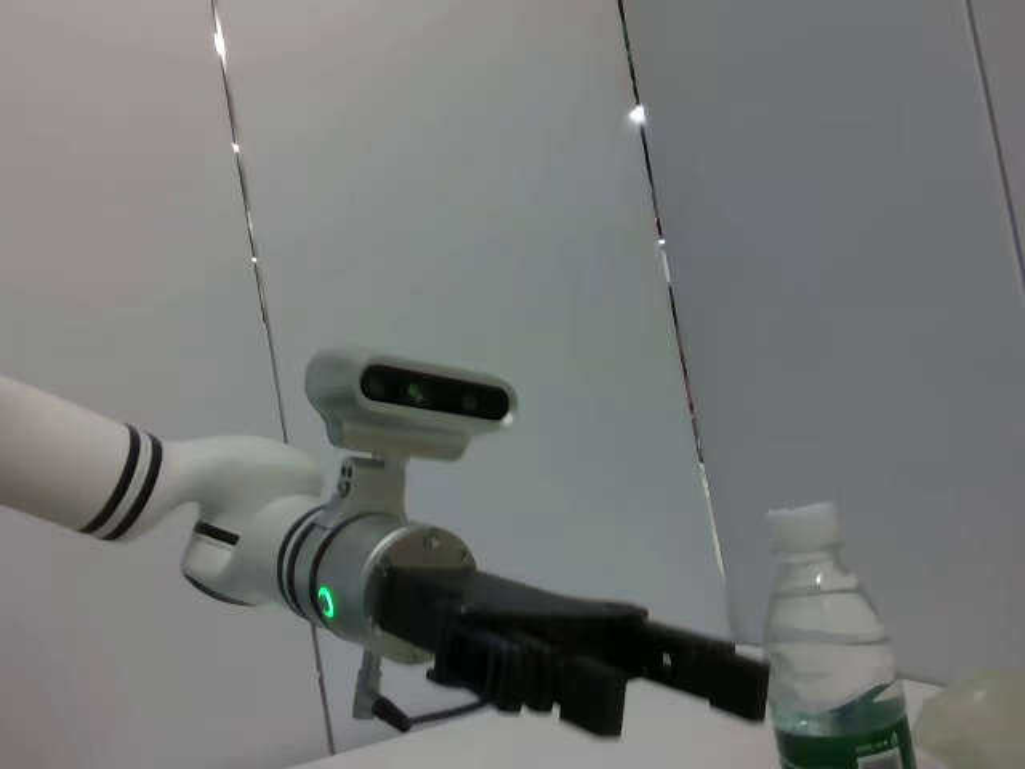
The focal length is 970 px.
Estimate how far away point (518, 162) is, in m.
0.948
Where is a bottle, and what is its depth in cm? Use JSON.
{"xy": [825, 657], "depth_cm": 43.3}
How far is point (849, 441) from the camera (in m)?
0.786
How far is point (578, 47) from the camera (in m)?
0.984
